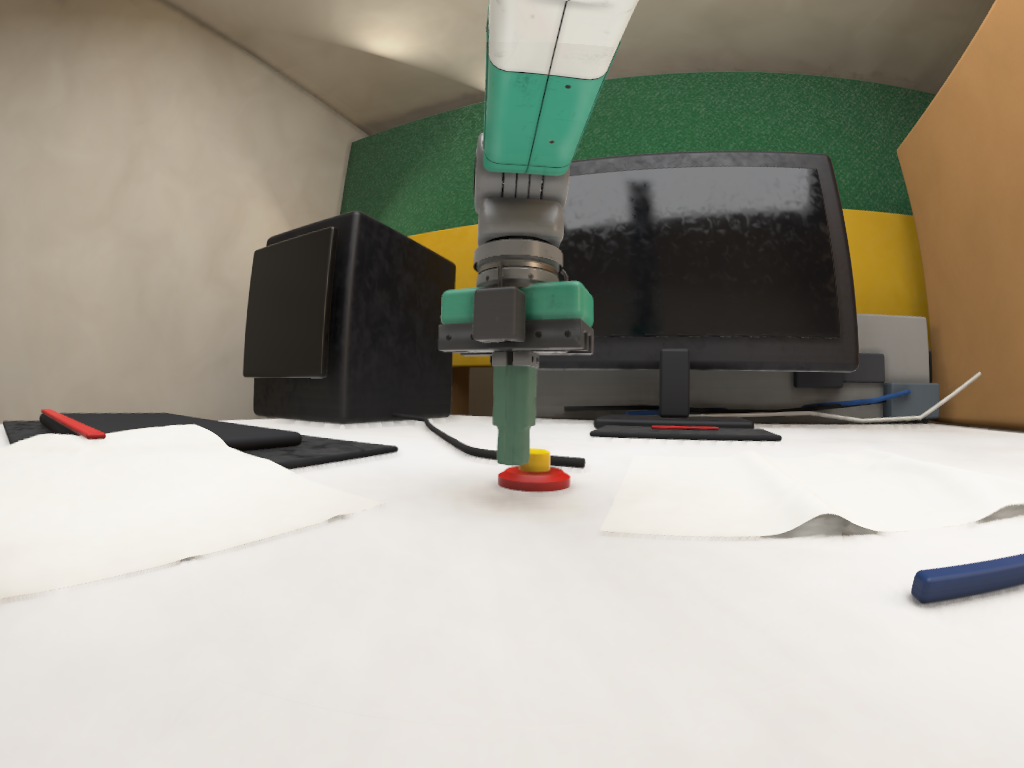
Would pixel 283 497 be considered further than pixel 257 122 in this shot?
No

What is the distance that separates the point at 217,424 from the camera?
51.8 cm

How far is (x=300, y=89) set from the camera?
2062 mm

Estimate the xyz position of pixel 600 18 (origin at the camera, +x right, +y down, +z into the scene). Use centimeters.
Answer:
(3.6, -15.1, 13.3)

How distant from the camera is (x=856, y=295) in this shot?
138.9cm

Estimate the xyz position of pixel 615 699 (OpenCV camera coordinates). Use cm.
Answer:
(2.8, 8.4, 9.3)

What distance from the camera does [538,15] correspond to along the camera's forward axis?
134 mm

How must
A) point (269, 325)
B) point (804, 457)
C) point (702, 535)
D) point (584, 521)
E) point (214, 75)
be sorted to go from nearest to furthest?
point (702, 535) < point (584, 521) < point (804, 457) < point (269, 325) < point (214, 75)

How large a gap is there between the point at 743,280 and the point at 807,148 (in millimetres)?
1281

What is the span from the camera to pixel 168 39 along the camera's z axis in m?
1.158

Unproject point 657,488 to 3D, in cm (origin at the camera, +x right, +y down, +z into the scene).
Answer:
(12.9, 9.3, 36.5)

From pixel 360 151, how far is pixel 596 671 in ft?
10.228

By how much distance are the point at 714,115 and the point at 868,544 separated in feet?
7.452

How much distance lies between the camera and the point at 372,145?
8.190ft

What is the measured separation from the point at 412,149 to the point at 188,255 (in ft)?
4.791

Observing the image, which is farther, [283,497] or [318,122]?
[318,122]

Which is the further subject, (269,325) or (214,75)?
(214,75)

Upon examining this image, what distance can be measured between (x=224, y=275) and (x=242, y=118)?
0.894 meters

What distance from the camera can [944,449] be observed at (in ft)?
1.509

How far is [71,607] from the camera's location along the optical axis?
8.2 cm

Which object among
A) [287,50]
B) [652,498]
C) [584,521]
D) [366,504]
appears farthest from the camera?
[287,50]

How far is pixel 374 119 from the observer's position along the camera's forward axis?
2537mm

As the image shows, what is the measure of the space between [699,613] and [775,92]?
99.21 inches
